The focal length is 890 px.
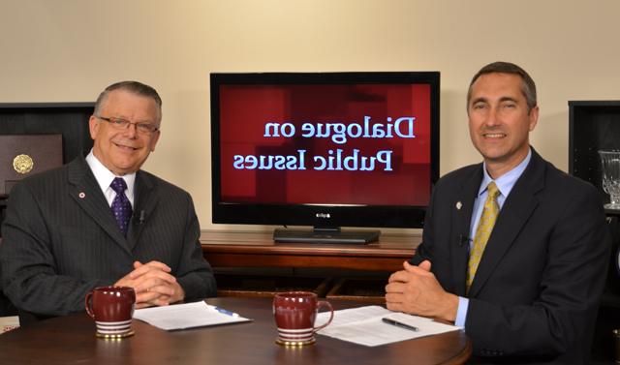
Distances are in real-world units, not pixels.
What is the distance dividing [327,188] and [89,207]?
1.40 metres

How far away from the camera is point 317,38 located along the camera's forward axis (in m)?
4.32

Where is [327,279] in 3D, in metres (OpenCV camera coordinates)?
(0.08, 0.46, 4.18)

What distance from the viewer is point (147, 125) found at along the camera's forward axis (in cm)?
316

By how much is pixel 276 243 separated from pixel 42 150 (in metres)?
1.28

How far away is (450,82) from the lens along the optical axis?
4195 millimetres

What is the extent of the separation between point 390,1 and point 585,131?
1100mm

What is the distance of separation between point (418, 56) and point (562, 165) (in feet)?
2.75

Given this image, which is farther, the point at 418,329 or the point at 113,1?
the point at 113,1

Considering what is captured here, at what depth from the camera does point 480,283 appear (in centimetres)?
258

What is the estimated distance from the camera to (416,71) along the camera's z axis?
4152 mm

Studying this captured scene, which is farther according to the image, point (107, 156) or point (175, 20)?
point (175, 20)

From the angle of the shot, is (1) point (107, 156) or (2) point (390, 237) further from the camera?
(2) point (390, 237)

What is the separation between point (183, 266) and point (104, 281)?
43 cm

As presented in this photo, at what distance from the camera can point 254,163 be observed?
13.6 ft

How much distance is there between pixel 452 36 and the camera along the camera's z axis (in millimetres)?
4188

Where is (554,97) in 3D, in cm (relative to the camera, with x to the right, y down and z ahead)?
(113, -39, 409)

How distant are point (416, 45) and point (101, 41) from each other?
1.61 m

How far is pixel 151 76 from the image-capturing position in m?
4.50

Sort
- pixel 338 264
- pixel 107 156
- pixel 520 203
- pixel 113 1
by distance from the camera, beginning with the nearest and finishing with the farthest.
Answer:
pixel 520 203 < pixel 107 156 < pixel 338 264 < pixel 113 1

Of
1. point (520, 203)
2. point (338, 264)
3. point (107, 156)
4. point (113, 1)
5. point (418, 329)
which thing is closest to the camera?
point (418, 329)

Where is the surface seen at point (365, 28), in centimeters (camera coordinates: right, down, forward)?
(27, -74, 427)

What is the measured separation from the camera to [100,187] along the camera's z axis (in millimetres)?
3037
